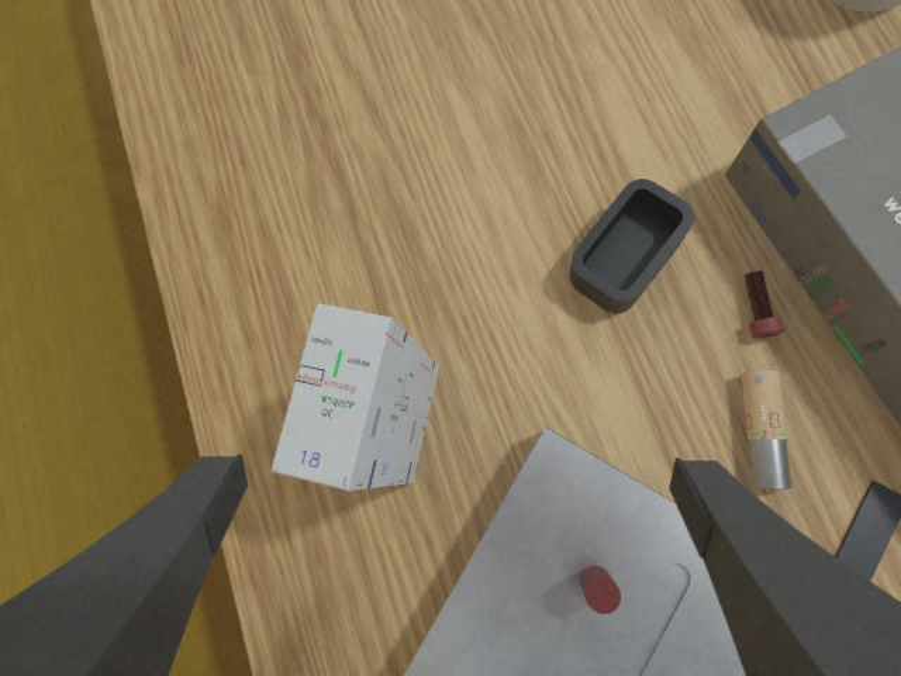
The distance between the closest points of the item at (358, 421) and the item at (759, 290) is 8.0 inches.
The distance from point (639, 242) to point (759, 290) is 3.2 inches.
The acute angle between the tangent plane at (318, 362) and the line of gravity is 90°.
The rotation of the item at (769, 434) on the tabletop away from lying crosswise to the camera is 90°.
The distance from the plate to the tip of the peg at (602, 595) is 1.4 inches.
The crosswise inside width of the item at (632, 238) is 1.4 inches.
